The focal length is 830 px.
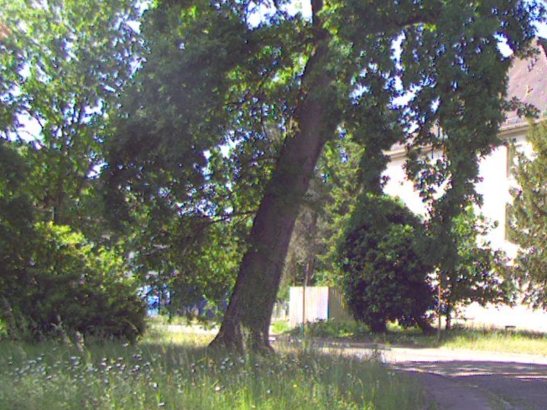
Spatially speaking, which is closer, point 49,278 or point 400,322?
point 49,278

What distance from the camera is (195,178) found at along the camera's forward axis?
62.8 ft

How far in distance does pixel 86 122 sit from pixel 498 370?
23.9 metres

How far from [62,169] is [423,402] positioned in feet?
103

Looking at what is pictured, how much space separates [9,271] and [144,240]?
5.20 metres

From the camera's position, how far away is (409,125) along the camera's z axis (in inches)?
559

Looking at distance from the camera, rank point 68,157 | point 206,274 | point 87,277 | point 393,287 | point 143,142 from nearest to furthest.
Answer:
point 143,142, point 206,274, point 87,277, point 393,287, point 68,157

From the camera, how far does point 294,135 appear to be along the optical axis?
64.0 feet

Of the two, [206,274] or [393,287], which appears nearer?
[206,274]

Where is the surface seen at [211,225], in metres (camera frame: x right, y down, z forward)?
(-1.67, 0.57, 22.68)

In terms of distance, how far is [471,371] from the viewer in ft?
64.8

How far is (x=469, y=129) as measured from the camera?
12900mm

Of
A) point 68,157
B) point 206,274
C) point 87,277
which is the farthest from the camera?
point 68,157

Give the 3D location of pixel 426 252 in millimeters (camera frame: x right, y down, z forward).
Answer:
(2616, 785, 14023)

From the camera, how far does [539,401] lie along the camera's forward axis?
544 inches

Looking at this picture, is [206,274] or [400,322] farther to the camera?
[400,322]

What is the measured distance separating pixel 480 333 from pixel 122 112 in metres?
21.3

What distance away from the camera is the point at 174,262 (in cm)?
2248

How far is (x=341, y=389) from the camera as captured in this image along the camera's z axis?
10250 mm

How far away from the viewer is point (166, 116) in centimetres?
1495

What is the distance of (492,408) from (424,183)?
12.4ft

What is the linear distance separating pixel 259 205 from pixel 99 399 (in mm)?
12727

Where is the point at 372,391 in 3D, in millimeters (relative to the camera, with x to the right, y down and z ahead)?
(1353, 2470, 11112)
